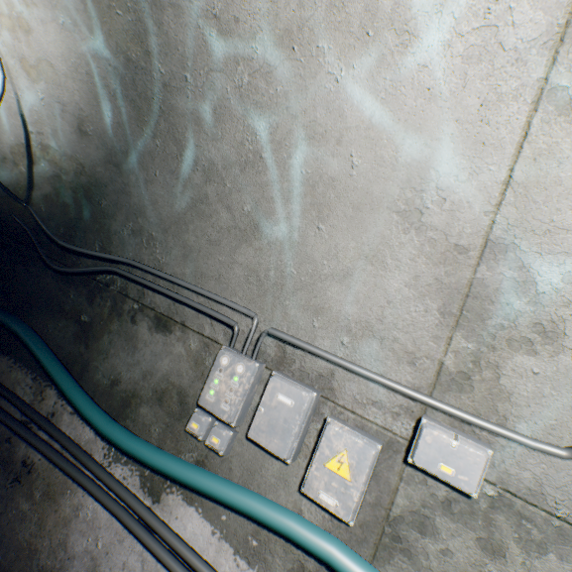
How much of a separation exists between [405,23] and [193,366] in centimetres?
218

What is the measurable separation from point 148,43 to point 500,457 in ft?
9.36

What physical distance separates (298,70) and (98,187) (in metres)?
1.97

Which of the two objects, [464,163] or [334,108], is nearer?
[464,163]

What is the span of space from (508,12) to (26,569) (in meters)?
3.90

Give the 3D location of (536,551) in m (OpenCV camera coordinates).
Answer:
(1.06, 1.12, 1.32)

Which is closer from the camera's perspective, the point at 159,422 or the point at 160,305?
the point at 159,422

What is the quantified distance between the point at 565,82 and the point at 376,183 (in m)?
0.72

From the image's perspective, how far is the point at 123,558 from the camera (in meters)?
1.99

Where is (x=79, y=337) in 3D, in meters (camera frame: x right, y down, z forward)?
(-1.72, 0.43, 2.67)

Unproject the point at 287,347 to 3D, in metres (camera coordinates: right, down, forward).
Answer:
(0.01, 0.38, 1.96)

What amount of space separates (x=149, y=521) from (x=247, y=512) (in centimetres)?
67

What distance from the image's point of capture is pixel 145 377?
7.75 feet

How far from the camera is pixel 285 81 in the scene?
156 centimetres

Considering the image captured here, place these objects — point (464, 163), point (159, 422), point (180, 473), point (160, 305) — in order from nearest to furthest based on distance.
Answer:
point (464, 163) → point (180, 473) → point (159, 422) → point (160, 305)

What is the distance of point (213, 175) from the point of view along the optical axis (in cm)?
207

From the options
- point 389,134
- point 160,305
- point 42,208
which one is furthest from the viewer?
point 42,208

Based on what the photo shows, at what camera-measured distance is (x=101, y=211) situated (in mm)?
2672

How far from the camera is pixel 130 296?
258 cm

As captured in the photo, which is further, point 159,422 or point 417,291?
point 159,422

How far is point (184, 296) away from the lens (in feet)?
7.45

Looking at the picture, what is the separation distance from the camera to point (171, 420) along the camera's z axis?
2190 millimetres

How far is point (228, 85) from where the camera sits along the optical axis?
174 cm
